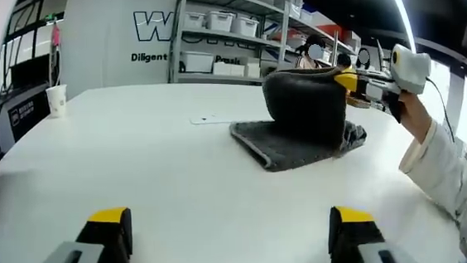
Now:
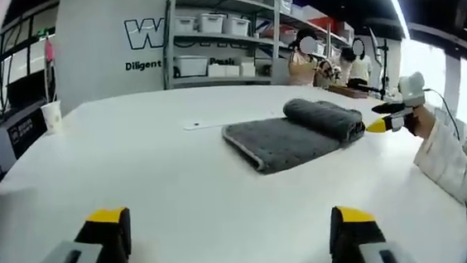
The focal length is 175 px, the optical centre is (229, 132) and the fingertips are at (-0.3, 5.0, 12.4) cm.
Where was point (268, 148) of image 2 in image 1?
[275, 147]
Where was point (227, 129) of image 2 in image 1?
[235, 126]
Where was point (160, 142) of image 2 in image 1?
[167, 134]
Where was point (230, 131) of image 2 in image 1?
[238, 128]
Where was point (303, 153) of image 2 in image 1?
[307, 154]
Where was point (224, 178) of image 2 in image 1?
[232, 174]
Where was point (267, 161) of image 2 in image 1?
[275, 160]
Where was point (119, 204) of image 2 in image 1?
[120, 199]
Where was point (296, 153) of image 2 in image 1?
[301, 154]
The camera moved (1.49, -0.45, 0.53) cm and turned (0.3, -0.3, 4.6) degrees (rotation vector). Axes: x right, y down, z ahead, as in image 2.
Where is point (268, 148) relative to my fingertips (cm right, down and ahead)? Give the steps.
In image 1: (275, 147)
Lens distortion: small
Corrected for the turn = (275, 147) rotated by (-0.3, 0.3, -4.6) degrees = (277, 144)
Disparity in x = 277 - 268 = 9 px, too small to triangulate
Depth ~ 25.9 cm
Right of the camera ~ 6.0 cm
Down from the camera ~ 2.4 cm
Offset = (right, down, depth) - fingertips = (6.0, 2.4, 25.9) - (-0.3, 5.0, 12.4) = (6.3, -2.6, 13.5) cm
Between the fingers? no
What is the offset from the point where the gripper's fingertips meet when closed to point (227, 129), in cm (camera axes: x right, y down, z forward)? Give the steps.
In image 1: (235, 126)
Lens distortion: small
Corrected for the turn = (235, 126) rotated by (-0.3, 0.3, -4.6) degrees = (235, 126)
Disparity in x = 235 - 227 = 8 px, too small to triangulate
Depth ~ 33.0 cm
Right of the camera = (x - centre x) * depth / focal length = (227 - 229) * 33.0 / 175 = -0.4 cm
Down from the camera = (y - centre y) * depth / focal length = (129 - 132) * 33.0 / 175 = -0.6 cm
Offset = (right, down, depth) - fingertips = (-0.4, -0.6, 33.0) - (-0.3, 5.0, 12.4) = (-0.1, -5.6, 20.6) cm
Between the fingers? no
